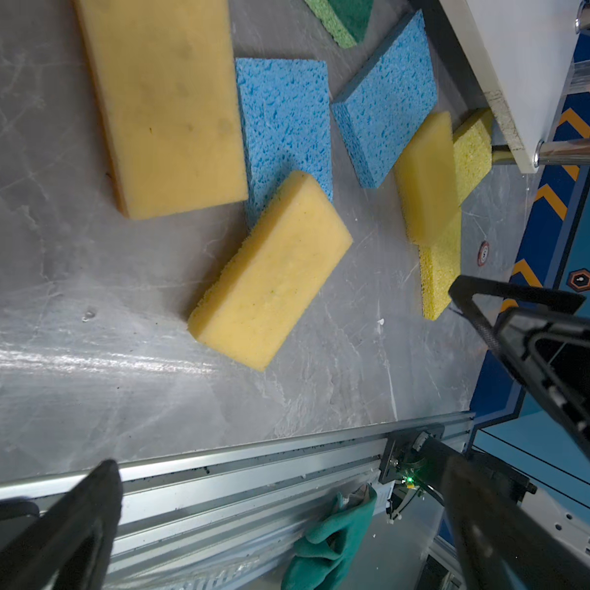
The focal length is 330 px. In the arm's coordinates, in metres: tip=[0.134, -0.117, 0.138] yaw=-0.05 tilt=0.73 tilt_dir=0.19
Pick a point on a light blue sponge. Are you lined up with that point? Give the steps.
Light blue sponge: pixel (382, 107)
Going straight down, the gripper lands at: (126, 328)
Offset right in the picture ≈ 0.210 m
Offset up in the picture ≈ 0.128 m
Picture right, in the arm's axes = (cos(yaw), sin(yaw)) = (cos(-0.05), sin(-0.05)) = (0.999, -0.050)
Picture up, in the arm's axes = (-sin(yaw), cos(yaw)) = (0.050, 0.999)
Move = offset right · picture right + offset up · picture up = 0.210 · (0.999, -0.050) + 0.128 · (0.050, 0.999) = (0.216, 0.117) m
Target = tip + move = (0.134, -0.117) + (0.216, 0.117) = (0.350, 0.000) m
Distance to move = √(0.216² + 0.117²) = 0.246 m
Lined up (within 0.02 m)? 0.246 ≥ 0.02, so no
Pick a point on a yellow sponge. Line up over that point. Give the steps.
Yellow sponge: pixel (248, 312)
Going straight down, the gripper lands at: (126, 328)
Offset right in the picture ≈ 0.063 m
Offset up in the picture ≈ 0.001 m
Picture right, in the arm's axes = (cos(yaw), sin(yaw)) = (cos(-0.05), sin(-0.05)) = (0.999, -0.050)
Picture up, in the arm's axes = (-sin(yaw), cos(yaw)) = (0.050, 0.999)
Move = offset right · picture right + offset up · picture up = 0.063 · (0.999, -0.050) + 0.001 · (0.050, 0.999) = (0.063, -0.002) m
Target = tip + move = (0.134, -0.117) + (0.063, -0.002) = (0.197, -0.119) m
Distance to move = √(0.063² + (-0.002)²) = 0.063 m
Already lined up (within 0.02 m)? 0.063 ≥ 0.02, so no
